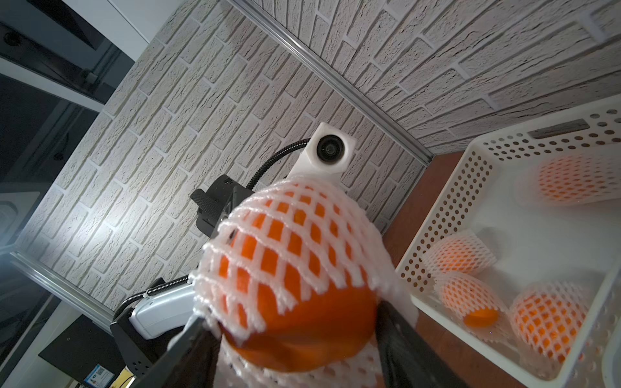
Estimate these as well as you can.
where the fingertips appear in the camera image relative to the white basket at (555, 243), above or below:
Below.
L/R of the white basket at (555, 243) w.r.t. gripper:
Right.
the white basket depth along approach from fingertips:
178 millimetres.
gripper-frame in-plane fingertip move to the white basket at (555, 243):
Right 349 millimetres, down 106 millimetres.
